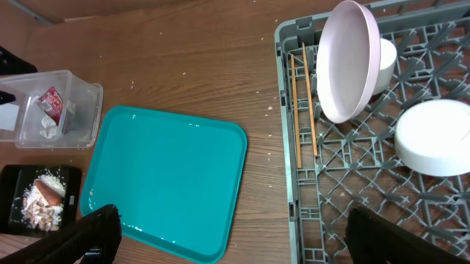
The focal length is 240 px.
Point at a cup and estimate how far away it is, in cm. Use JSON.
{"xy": [385, 67], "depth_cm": 35.7}
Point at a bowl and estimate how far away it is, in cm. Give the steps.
Pixel: (437, 136)
Edge pixels: (432, 100), (432, 175)
Span in the image = 175 − 100 = 75 px
True span ≈ 11.3 cm
Depth = focal length × true span ÷ span in the image = 240 × 11.3 ÷ 75 = 36.2 cm
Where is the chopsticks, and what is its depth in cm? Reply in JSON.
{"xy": [310, 103], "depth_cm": 47.6}
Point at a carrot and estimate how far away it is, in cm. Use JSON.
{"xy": [51, 192], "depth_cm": 65.6}
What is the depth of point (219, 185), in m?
0.522
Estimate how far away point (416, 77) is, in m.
0.431
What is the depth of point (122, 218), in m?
0.582
